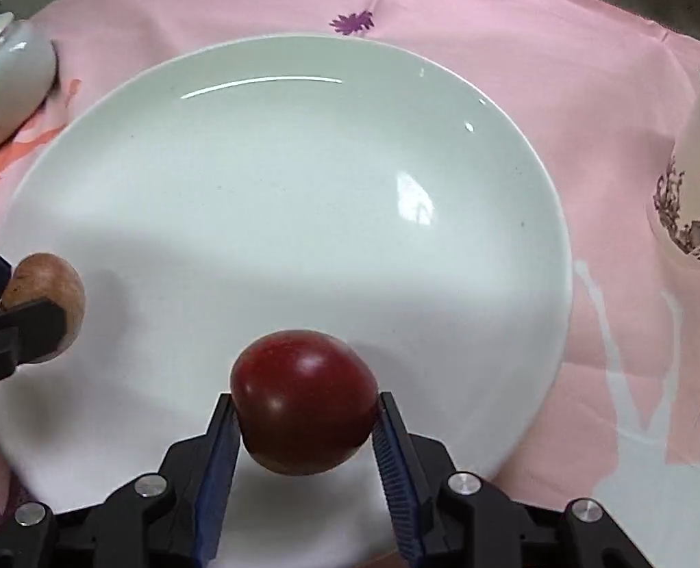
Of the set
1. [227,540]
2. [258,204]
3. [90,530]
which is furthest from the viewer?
[258,204]

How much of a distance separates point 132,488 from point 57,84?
34.0 centimetres

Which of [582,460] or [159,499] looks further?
[582,460]

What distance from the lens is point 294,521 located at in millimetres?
114

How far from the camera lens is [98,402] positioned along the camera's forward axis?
14.3 centimetres

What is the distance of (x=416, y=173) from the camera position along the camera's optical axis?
18.7 cm

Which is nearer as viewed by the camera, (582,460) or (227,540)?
(227,540)

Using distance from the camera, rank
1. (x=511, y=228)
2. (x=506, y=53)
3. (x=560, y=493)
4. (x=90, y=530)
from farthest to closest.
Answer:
(x=506, y=53) > (x=511, y=228) > (x=560, y=493) > (x=90, y=530)

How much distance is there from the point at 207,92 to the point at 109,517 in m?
0.217

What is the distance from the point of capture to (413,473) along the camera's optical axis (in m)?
0.083

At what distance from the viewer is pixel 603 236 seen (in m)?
0.174

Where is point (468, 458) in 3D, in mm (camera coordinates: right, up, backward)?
(36, -51, -114)

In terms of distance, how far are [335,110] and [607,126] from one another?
159 millimetres

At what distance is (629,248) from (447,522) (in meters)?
0.166

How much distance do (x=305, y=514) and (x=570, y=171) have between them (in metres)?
0.196

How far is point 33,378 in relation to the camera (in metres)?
0.139

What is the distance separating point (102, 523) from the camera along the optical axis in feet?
0.188

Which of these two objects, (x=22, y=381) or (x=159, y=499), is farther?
(x=22, y=381)

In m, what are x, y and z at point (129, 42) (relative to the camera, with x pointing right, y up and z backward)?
(-0.166, 0.192, -0.256)

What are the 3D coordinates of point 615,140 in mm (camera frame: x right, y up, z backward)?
(155, 83, -198)

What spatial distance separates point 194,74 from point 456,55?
0.155 meters

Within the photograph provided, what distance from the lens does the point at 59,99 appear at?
0.805ft

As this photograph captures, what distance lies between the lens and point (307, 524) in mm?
112
